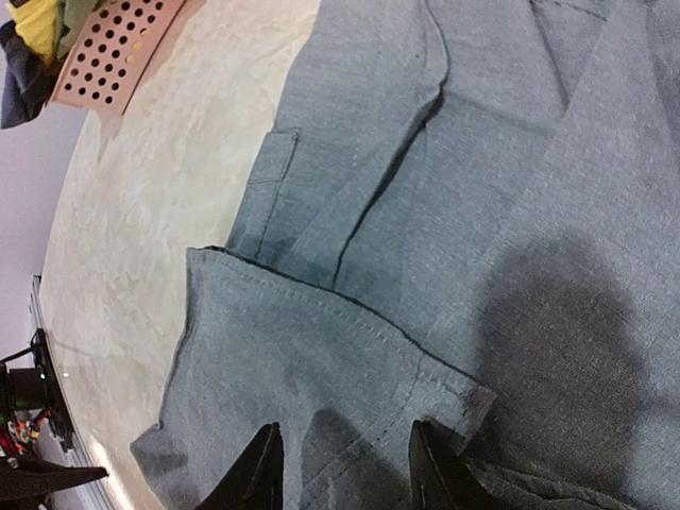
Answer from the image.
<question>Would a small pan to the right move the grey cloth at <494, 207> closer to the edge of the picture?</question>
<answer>no</answer>
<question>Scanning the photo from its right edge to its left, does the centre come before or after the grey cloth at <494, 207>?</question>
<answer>after</answer>
